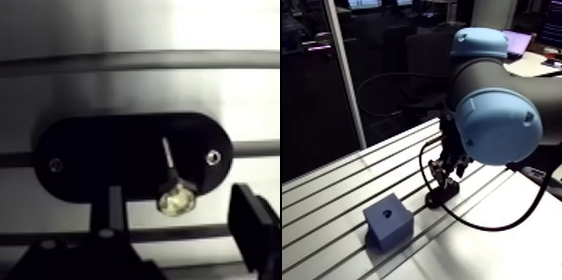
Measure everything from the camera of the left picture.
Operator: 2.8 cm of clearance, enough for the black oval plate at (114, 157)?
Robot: no
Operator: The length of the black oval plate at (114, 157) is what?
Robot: 10.5 cm
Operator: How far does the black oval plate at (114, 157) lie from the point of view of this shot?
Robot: 20.9 cm
